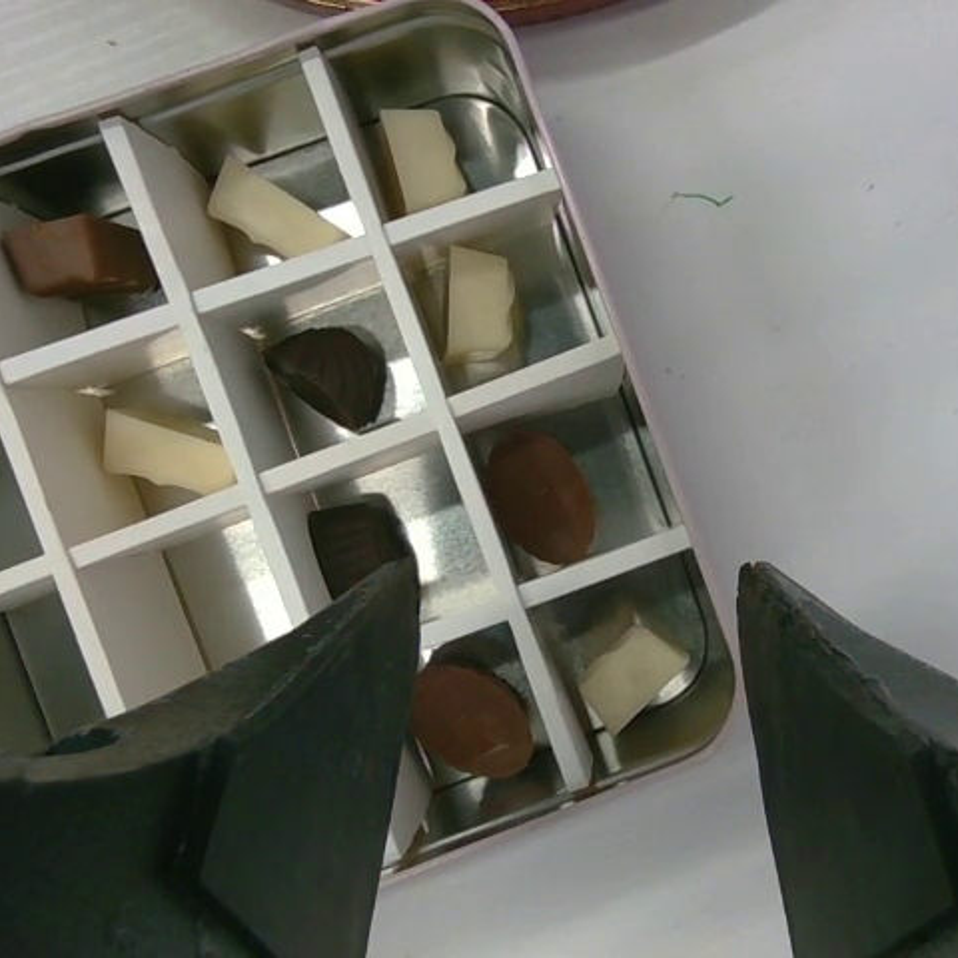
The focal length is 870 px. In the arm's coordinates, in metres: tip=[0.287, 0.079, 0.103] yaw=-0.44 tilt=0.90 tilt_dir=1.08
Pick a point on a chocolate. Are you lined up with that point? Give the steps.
Chocolate: pixel (80, 254)
Spot straight below the gripper: (566, 560)
Offset right in the image: about -0.112 m
Offset up in the image: about 0.071 m
Image right, in the arm's axes = (cos(yaw), sin(yaw)) = (cos(-0.44), sin(-0.44)) = (0.905, -0.426)
Image up, in the arm's axes = (-sin(yaw), cos(yaw)) = (0.426, 0.905)
Move = offset right * image right + offset up * image up = -0.112 * (0.905, -0.426) + 0.071 * (0.426, 0.905) = (-0.071, 0.112) m
Target = tip + move = (0.287, 0.079) + (-0.071, 0.112) = (0.216, 0.191) m
Distance to move = sqrt((-0.071)^2 + 0.112^2) = 0.133 m
Lined up (within 0.02 m)? 0.133 >= 0.02, so no
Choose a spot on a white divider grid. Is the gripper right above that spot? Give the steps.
White divider grid: pixel (38, 354)
Spot straight below the gripper: (566, 560)
Offset right in the image: about -0.115 m
Offset up in the image: about 0.045 m
Image right, in the arm's axes = (cos(yaw), sin(yaw)) = (cos(-0.44), sin(-0.44)) = (0.905, -0.426)
Image up, in the arm's axes = (-sin(yaw), cos(yaw)) = (0.426, 0.905)
Move = offset right * image right + offset up * image up = -0.115 * (0.905, -0.426) + 0.045 * (0.426, 0.905) = (-0.085, 0.090) m
Target = tip + move = (0.287, 0.079) + (-0.085, 0.090) = (0.202, 0.169) m
Distance to move = sqrt((-0.085)^2 + 0.090^2) = 0.124 m
Lined up (within 0.02 m)? 0.124 >= 0.02, so no
